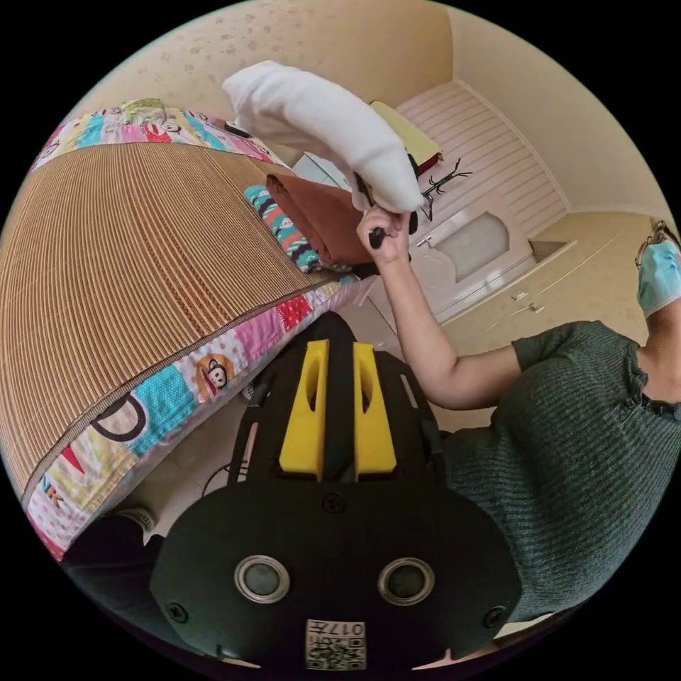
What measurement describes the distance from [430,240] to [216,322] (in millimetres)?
2596

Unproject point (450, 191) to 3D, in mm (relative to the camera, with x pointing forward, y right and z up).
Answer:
(1761, 1283, 1862)

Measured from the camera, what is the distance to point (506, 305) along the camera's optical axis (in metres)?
1.161

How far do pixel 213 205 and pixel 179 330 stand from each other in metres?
0.375

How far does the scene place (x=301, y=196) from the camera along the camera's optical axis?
429 millimetres

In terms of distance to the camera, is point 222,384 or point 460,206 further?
point 460,206

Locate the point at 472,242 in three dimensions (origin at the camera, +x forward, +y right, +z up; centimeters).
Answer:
(198.3, 160.0, 129.5)

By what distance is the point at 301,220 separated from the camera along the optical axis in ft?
1.470

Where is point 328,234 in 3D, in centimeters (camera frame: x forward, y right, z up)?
(44.9, -3.7, 27.8)

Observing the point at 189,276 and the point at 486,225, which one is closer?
the point at 189,276

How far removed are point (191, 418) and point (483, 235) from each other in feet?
9.674

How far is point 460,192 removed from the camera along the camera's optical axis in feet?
5.652

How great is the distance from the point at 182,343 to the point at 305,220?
1.344 feet

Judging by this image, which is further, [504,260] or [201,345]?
[504,260]

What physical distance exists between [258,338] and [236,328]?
0.136ft

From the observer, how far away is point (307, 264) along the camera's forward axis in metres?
0.496

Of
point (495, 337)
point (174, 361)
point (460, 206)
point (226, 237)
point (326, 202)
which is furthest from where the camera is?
point (460, 206)

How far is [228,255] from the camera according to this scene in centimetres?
33.6

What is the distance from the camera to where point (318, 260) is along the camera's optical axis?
49.4 cm

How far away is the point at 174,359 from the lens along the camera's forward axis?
0.640 feet

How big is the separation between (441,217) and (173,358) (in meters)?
2.746

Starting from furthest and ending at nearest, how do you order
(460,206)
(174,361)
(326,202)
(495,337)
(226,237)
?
(460,206) → (495,337) → (326,202) → (226,237) → (174,361)

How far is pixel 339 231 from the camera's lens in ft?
1.580
